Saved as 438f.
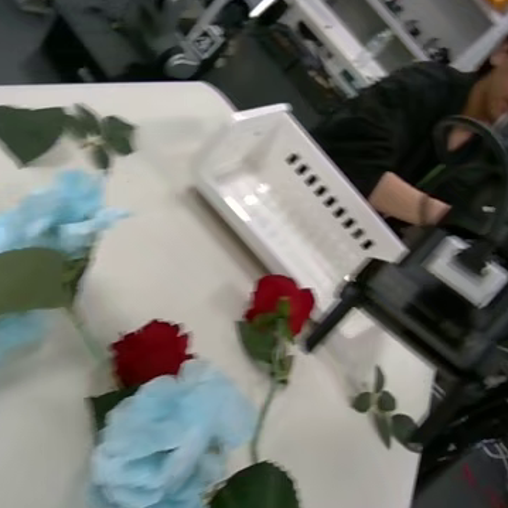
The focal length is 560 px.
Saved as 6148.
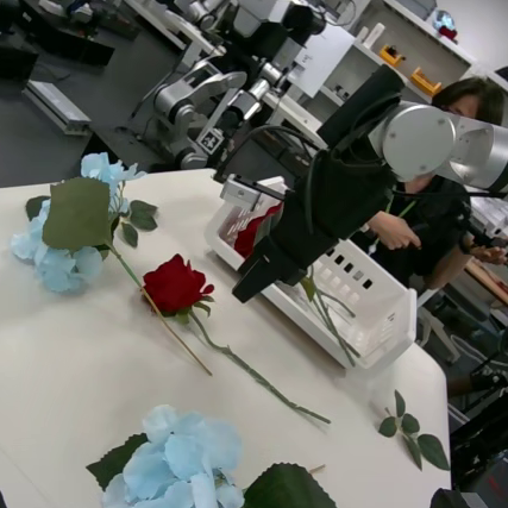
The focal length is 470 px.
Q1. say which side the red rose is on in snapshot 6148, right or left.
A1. left

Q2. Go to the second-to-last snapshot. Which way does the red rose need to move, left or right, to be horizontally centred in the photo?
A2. right

